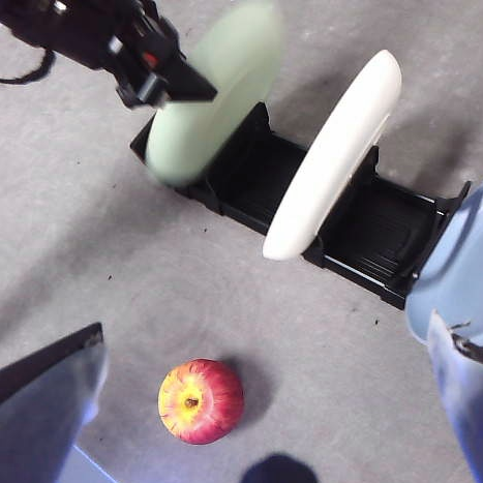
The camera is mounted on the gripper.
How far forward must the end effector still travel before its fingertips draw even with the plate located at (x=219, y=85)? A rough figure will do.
About 32 cm, forward only.
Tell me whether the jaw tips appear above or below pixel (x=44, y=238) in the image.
The jaw tips appear below pixel (x=44, y=238) in the image.
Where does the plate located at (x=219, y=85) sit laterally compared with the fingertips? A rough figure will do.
It comes to 4 cm left.
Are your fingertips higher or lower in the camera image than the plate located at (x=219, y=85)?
The fingertips are lower in the camera image.
